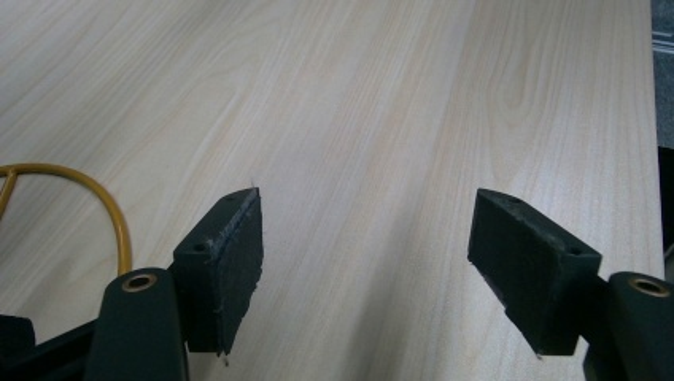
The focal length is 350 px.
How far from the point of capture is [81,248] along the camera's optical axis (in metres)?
0.17

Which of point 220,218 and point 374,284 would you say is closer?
point 220,218

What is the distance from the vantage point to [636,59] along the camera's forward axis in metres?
0.20

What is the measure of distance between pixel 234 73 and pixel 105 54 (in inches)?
3.94

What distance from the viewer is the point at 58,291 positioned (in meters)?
0.16

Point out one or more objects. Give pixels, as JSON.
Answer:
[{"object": "ring", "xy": [96, 197]}]

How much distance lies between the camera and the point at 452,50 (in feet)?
0.71

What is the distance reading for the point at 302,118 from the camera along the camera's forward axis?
0.655ft

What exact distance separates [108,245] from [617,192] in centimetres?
25.1

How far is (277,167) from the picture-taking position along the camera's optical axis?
0.608 feet

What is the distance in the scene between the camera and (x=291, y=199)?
176mm

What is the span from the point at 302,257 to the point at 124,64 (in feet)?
0.62

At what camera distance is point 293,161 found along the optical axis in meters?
0.19

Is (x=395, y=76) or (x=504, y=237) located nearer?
(x=504, y=237)

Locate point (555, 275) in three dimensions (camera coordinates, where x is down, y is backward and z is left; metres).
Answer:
(0.017, -0.069, -0.044)

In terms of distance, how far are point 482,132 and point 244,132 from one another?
5.22 inches

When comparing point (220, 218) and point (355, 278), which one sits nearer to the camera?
point (220, 218)

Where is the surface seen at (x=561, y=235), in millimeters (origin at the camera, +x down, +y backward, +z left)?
(10, -74, -48)
